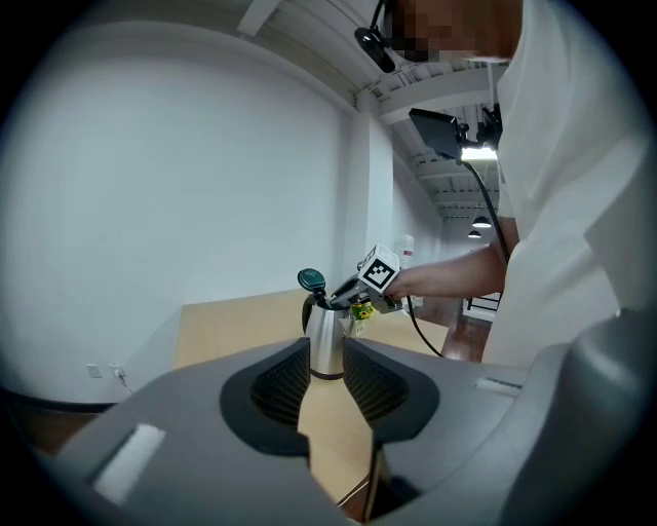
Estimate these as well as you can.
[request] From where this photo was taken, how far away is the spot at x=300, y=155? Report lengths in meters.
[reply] Approximately 1.039 m.
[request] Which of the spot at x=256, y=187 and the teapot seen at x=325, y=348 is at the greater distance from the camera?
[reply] I'd go with the spot at x=256, y=187.
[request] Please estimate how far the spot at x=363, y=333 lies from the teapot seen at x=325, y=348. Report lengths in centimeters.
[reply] Close to 31.1 cm.
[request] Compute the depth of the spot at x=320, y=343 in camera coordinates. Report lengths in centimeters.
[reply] About 37.0 cm.
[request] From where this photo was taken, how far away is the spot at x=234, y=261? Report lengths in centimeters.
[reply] 86.9 cm, roughly.
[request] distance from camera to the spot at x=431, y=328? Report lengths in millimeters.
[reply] Its depth is about 635 mm.
